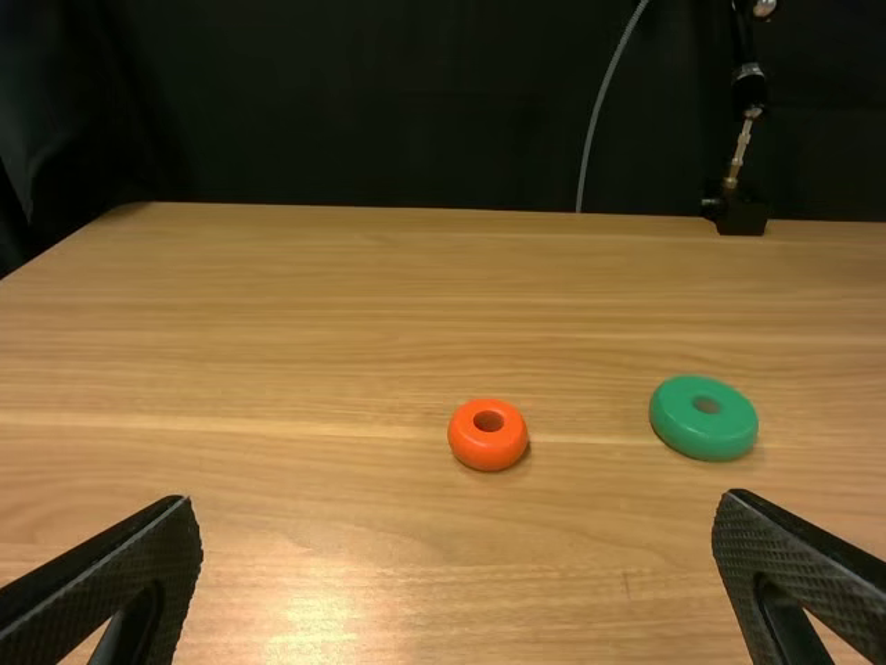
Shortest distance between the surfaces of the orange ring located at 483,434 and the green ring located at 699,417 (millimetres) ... 77
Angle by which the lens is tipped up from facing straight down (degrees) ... 56
